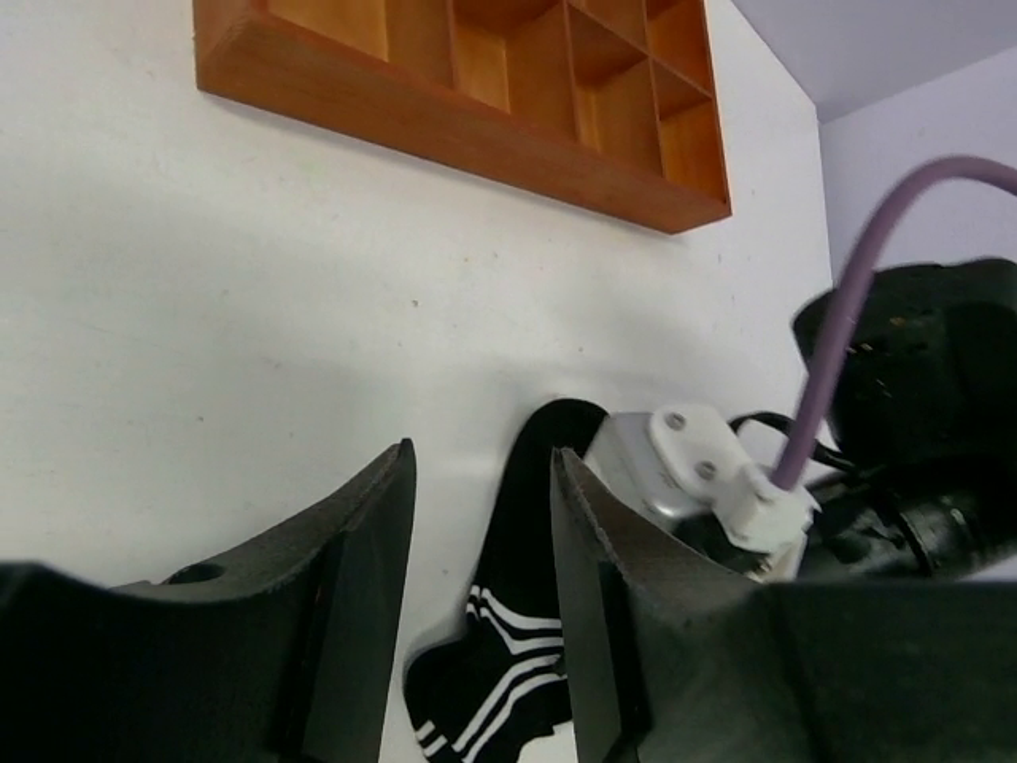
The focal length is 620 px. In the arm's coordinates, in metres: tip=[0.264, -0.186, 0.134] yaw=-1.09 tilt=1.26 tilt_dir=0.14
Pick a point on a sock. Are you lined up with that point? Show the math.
Sock: pixel (509, 636)
Spot straight below the gripper: (256, 482)
Error right in the image ≈ 0.131 m
Error up in the image ≈ -0.066 m
Image right, in the arm's axes = (cos(yaw), sin(yaw)) = (cos(-1.09), sin(-1.09)) = (0.462, -0.887)
Image up, in the arm's axes = (-sin(yaw), cos(yaw)) = (0.887, 0.462)
Move = error right * image right + error up * image up = 0.131 * (0.462, -0.887) + (-0.066) * (0.887, 0.462) = (0.002, -0.147) m
Goal = tip + move = (0.264, -0.186) + (0.002, -0.147) = (0.266, -0.333) m
Distance to move = sqrt(0.002^2 + (-0.147)^2) = 0.147 m
Lined up (within 0.02 m)? 0.147 >= 0.02, so no
